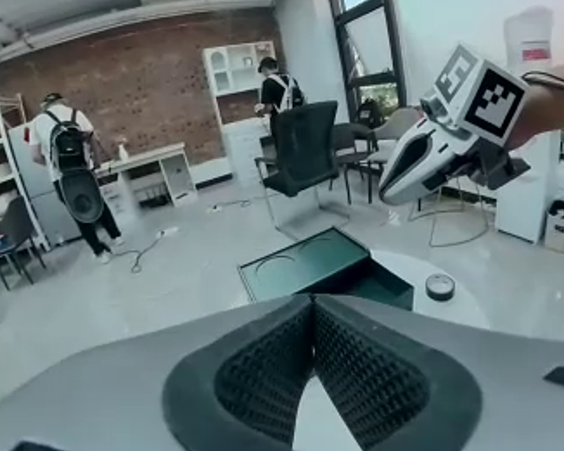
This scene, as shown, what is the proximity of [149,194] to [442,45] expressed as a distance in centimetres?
437.7

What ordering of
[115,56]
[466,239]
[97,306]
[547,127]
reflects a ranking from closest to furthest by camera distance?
[547,127]
[466,239]
[97,306]
[115,56]

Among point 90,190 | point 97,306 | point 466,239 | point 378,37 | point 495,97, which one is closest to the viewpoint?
point 495,97

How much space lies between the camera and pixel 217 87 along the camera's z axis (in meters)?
3.498

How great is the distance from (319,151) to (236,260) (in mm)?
1102

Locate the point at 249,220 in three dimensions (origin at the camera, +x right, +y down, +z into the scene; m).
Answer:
(-0.333, -0.049, 2.742)

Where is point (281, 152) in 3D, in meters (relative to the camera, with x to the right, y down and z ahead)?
(-0.011, -0.514, 1.809)

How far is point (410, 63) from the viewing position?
91.17 inches

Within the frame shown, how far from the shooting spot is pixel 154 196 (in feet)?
12.915

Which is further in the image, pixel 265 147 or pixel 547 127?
pixel 265 147

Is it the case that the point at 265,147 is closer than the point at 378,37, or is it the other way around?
the point at 378,37

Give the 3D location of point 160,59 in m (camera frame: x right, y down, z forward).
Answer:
(-1.909, -2.385, 3.250)

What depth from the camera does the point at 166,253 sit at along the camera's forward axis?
245.6 cm

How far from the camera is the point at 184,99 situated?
3.623 m

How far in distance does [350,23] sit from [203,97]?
97.87 inches

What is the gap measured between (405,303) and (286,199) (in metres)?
2.659

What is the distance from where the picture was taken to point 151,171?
12.358 ft

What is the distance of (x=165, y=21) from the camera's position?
119.03 inches

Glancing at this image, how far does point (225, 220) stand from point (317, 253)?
236.6 cm

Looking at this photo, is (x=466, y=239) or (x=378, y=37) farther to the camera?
(x=378, y=37)

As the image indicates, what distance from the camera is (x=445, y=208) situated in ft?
6.835

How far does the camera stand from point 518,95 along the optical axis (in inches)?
6.47

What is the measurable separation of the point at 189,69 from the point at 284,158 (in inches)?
112.52
